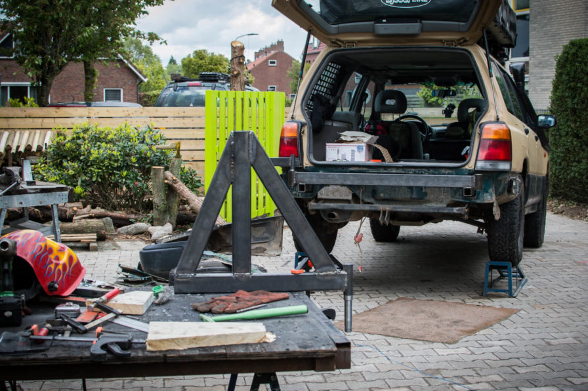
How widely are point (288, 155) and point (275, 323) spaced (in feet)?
12.8

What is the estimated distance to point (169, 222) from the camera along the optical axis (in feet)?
31.7

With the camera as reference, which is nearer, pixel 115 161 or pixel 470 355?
pixel 470 355

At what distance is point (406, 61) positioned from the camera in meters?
7.70

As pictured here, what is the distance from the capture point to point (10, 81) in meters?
39.7

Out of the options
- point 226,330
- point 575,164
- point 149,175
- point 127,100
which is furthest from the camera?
point 127,100

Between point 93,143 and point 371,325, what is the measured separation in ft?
21.0

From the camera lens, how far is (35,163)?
454 inches

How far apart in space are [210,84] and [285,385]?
13024 millimetres

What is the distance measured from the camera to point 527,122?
8140 millimetres

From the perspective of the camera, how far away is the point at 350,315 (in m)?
3.17

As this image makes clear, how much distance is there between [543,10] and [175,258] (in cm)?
2358

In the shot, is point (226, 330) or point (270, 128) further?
point (270, 128)

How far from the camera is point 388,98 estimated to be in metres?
8.02

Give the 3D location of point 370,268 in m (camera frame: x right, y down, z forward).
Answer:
(0.89, 0.85, 7.86)

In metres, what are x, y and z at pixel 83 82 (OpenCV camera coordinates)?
(-13.64, -7.32, 44.12)

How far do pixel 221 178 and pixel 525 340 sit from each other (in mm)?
3153

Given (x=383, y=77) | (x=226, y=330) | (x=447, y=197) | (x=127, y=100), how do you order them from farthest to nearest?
(x=127, y=100) → (x=383, y=77) → (x=447, y=197) → (x=226, y=330)

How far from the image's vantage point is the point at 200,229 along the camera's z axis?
3105 millimetres

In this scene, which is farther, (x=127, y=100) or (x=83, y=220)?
(x=127, y=100)

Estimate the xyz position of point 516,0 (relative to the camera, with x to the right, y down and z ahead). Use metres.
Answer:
(8.99, -7.88, 27.23)

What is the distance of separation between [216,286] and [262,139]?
7350mm

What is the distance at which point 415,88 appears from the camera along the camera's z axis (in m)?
8.68
